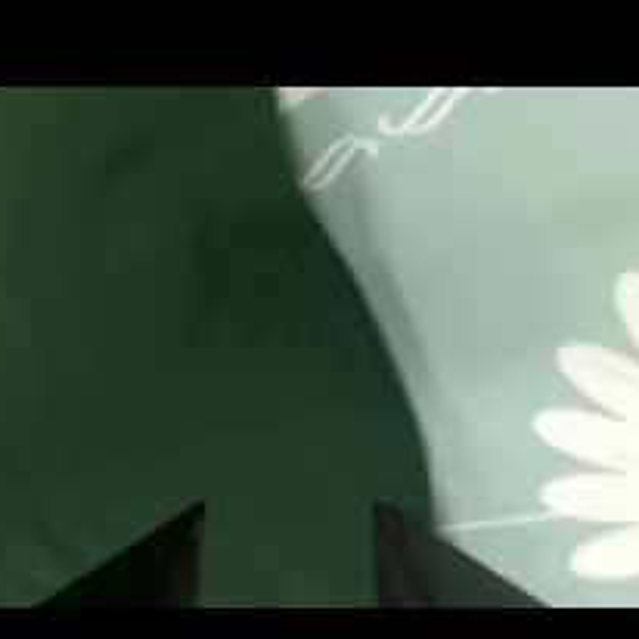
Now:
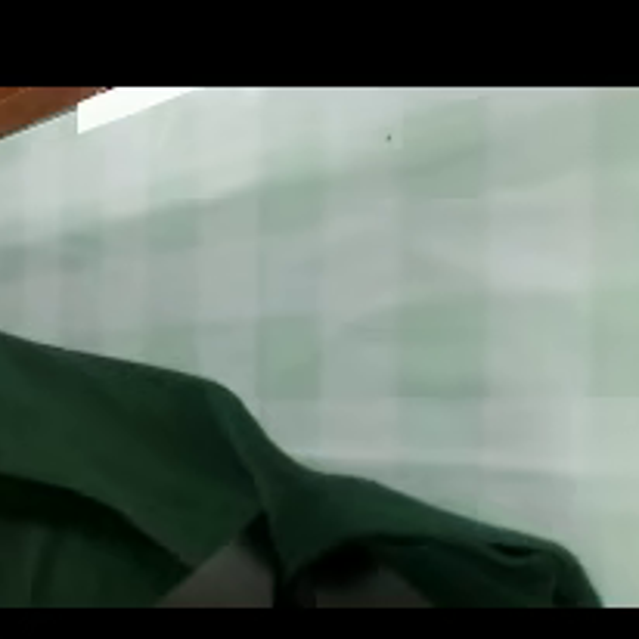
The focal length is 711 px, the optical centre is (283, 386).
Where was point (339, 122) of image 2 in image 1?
out of view
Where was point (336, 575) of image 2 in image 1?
on the gripper
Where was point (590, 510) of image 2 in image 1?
out of view
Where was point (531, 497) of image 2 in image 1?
out of view
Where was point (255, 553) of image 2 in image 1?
on the gripper
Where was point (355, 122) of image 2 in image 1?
out of view
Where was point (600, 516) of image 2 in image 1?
out of view
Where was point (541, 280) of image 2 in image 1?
out of view
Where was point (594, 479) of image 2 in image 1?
out of view
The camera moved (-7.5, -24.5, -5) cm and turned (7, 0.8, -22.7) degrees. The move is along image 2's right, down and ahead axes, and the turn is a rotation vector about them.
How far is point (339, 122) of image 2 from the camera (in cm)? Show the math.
Same point in image 1: out of view, so can't triangulate
Depth by eye ~ 32.2 cm
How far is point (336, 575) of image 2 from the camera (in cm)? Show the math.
Same point in image 1: it moves with the camera, so can't triangulate
Depth by eye ~ 14.5 cm
